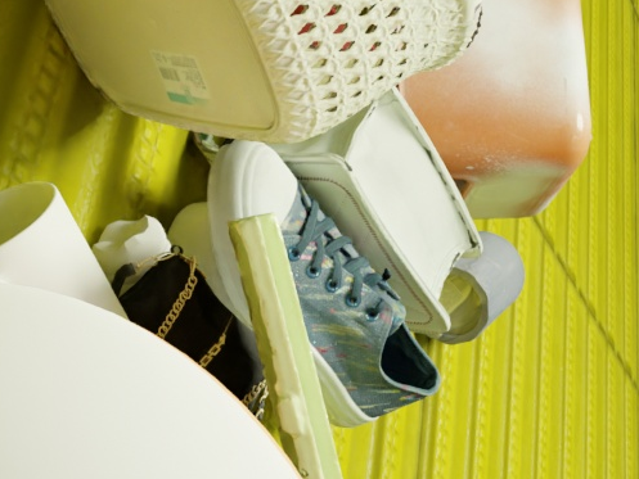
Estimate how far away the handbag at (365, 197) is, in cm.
83.0
